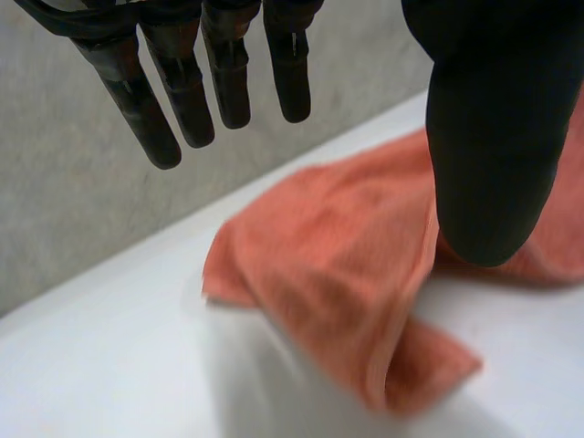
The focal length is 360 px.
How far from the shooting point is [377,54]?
2.569 feet

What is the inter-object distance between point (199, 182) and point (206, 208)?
5.6cm

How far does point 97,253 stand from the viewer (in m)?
0.664

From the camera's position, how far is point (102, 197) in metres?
0.648

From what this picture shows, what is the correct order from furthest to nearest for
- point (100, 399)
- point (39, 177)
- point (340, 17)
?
point (340, 17)
point (39, 177)
point (100, 399)

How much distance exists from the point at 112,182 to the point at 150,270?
259 millimetres

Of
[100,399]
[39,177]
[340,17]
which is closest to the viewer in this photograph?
[100,399]

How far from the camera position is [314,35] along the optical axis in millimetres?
725

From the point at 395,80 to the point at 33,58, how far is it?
697 mm

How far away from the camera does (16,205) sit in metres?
0.604

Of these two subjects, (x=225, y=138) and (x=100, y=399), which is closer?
(x=100, y=399)

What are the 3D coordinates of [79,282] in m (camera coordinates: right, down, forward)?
(-0.357, 0.101, 0.595)

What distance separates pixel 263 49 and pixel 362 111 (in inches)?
10.00

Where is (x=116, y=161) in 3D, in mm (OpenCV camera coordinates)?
(-319, -110, 644)

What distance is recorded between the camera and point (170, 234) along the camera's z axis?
2.048 feet

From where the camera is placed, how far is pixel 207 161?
70.2 centimetres

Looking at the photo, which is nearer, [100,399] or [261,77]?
[100,399]

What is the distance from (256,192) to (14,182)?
0.408m

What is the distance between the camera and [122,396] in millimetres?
276

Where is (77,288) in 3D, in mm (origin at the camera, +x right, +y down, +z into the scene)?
(-344, 106, 567)

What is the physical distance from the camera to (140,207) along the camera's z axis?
0.675 metres

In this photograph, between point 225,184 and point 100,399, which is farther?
point 225,184

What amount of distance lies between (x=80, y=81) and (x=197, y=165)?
23.6cm
